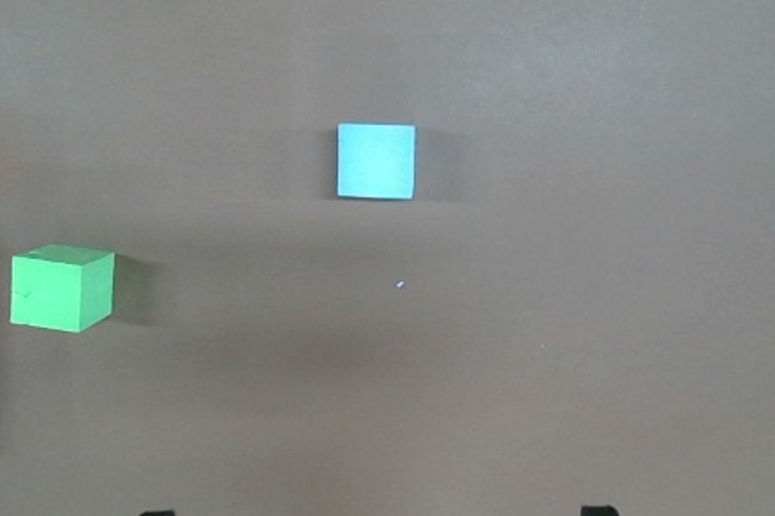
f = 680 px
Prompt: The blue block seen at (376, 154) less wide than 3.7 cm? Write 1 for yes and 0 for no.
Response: 0

